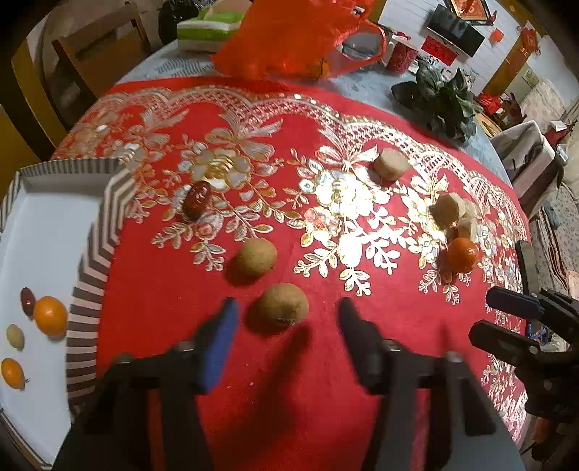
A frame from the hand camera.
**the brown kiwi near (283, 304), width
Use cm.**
roughly 2.7 centimeters

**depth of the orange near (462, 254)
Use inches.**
roughly 6.0 inches

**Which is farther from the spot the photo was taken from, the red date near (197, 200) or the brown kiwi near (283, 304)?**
the red date

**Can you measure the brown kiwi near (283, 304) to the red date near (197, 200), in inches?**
roughly 3.6 inches

